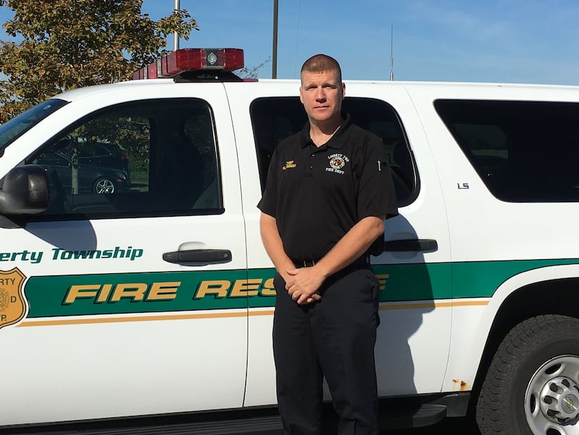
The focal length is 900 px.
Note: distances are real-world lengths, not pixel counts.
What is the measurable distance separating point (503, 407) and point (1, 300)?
7.99 feet

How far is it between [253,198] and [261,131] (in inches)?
14.0

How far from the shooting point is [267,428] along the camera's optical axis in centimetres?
407

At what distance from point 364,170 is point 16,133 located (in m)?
1.61

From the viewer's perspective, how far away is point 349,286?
11.9 feet

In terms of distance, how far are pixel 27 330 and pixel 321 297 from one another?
4.04ft

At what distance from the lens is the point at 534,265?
444 cm

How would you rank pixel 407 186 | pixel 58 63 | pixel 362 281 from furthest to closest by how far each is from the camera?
pixel 58 63
pixel 407 186
pixel 362 281

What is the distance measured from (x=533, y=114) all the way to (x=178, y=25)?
33.3 ft

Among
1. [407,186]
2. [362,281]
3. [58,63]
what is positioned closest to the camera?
[362,281]

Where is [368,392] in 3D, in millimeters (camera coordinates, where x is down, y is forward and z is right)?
(715, 3729, 321)

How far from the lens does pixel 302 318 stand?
3.72m

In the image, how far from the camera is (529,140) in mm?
4598

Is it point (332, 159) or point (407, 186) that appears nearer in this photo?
point (332, 159)

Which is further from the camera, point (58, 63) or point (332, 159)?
point (58, 63)

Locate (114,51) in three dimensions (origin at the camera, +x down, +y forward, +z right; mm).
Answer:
(-2426, 12898, -2556)

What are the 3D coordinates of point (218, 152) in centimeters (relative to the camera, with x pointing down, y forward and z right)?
(-30, 407, -32)

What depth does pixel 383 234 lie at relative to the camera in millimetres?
3717

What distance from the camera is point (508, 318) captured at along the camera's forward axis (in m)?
4.71

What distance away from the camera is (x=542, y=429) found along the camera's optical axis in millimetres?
4574

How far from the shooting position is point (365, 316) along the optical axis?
3.63m

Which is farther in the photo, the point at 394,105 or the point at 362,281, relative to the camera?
the point at 394,105

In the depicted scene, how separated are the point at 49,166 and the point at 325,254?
1261 millimetres
